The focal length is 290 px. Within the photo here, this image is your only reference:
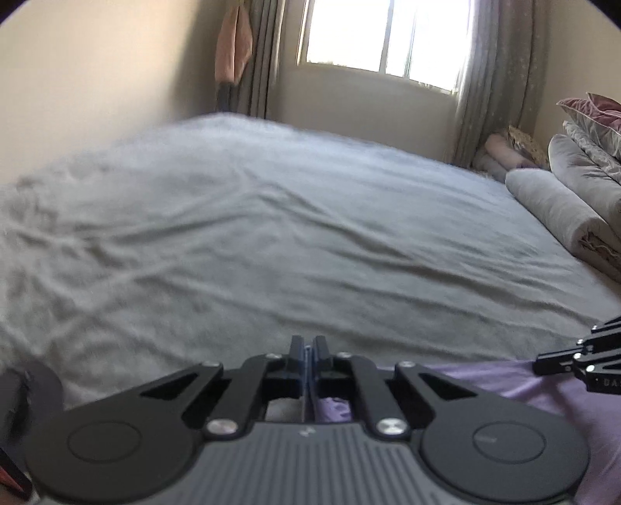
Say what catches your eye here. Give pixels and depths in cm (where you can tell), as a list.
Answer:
- wrinkled grey sheet (272, 232): 31.0 cm
- rolled grey blanket (551, 201): 57.7 cm
- garment (485, 382)
- bright window (388, 34)
- peach cloth (233, 46): 152.7 cm

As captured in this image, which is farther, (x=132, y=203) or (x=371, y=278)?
(x=132, y=203)

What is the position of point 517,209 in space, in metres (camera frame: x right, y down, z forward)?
(0.644, -0.195, 0.701)

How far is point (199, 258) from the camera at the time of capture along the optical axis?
0.814 ft

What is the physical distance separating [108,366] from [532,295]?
42.9cm

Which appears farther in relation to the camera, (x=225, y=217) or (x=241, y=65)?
(x=241, y=65)

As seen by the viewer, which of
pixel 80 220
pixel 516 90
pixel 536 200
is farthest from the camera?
pixel 516 90

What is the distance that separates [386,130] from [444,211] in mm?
1751

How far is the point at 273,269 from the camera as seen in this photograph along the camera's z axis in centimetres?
25.3

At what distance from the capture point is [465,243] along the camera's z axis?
1.250 feet

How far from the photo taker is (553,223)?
1.832ft

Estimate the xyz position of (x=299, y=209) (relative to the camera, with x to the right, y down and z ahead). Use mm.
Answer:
(-10, -82, 371)

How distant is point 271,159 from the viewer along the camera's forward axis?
0.61m

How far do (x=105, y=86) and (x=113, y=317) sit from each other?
157.9cm

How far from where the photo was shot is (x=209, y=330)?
0.18 meters

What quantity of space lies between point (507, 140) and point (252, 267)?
6.390ft

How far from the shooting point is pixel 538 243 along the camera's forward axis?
472 millimetres

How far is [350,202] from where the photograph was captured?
17.01 inches
